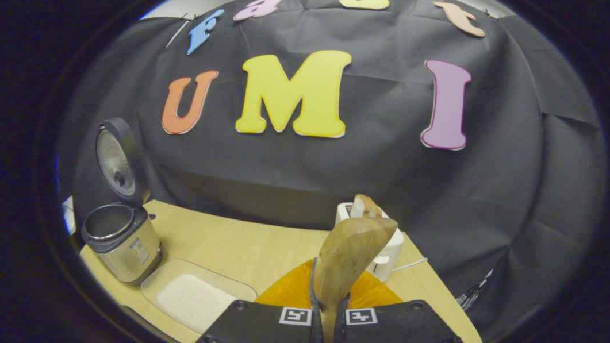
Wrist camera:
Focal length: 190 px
Query: Answer this for the image: point (x=438, y=118) closer to the camera than point (x=255, y=168)? True or false?
Result: true
Query: Estimate the distance from the camera to point (x=375, y=153). Round it.
Result: 47 centimeters
Query: What's the depth to point (x=275, y=78)? Round it.
Result: 52 centimeters
Query: I need the actual distance from point (x=203, y=234) to point (x=255, y=168), not the on-screen one. Round it.
Result: 30 centimeters
Query: Need depth of point (x=203, y=234) from the camera. Round it.
Result: 51 centimeters
Query: Estimate the distance from the camera to point (x=328, y=120). Round it.
Result: 49 centimeters
Query: how far away is point (x=407, y=158) from the camera in this shot
Round it.
Result: 45 centimeters
Query: Tell me the distance between point (x=407, y=158) and point (x=438, y=118). Round it.
Result: 16 centimeters
